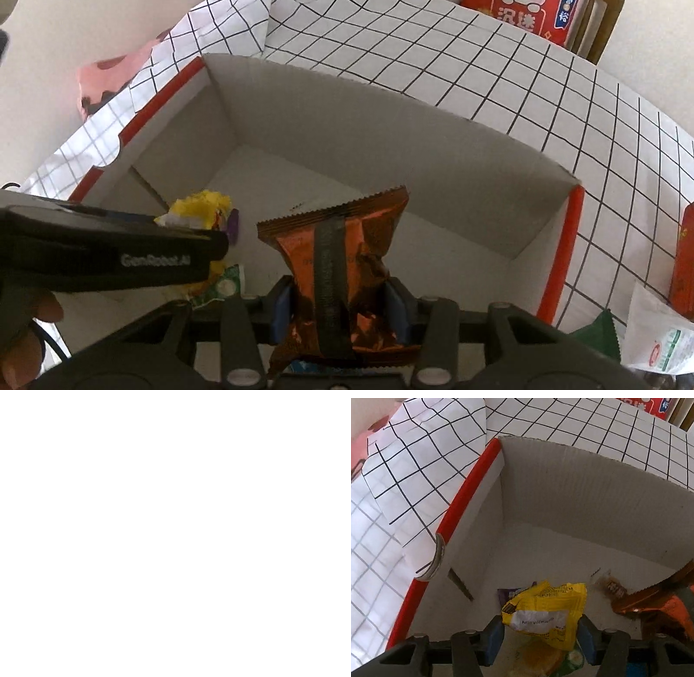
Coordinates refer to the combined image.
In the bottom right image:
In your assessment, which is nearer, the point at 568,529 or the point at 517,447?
the point at 517,447

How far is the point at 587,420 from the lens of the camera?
1.172 ft

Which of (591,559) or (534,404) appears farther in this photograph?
(534,404)

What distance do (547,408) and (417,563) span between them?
33.4 cm

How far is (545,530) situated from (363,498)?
0.804 feet

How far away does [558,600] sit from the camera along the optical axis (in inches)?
5.33

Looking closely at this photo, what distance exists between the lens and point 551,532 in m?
0.244

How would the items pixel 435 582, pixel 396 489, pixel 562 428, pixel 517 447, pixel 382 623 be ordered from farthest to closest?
pixel 562 428, pixel 396 489, pixel 382 623, pixel 517 447, pixel 435 582

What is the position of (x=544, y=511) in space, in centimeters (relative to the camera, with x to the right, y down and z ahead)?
(2.1, -2.5, 22.5)

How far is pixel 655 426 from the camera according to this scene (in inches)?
14.29

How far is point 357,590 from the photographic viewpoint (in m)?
0.213

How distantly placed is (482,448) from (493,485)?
0.554 feet

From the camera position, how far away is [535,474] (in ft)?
0.623

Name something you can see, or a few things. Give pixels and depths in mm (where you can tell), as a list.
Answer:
- green-and-yellow packet (567, 663): 154 mm
- purple packet (508, 594)
- white cardboard box (604, 499): 187 mm
- crumpled yellow snack packet (545, 609): 136 mm
- checked tablecloth (573, 415): 363 mm
- small brown packet (613, 590): 207 mm

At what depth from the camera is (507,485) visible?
209 mm

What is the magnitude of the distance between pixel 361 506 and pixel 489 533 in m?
0.197

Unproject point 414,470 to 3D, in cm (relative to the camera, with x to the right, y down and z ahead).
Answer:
(-15.1, -9.7, 28.8)

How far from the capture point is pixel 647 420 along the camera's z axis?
0.371 m
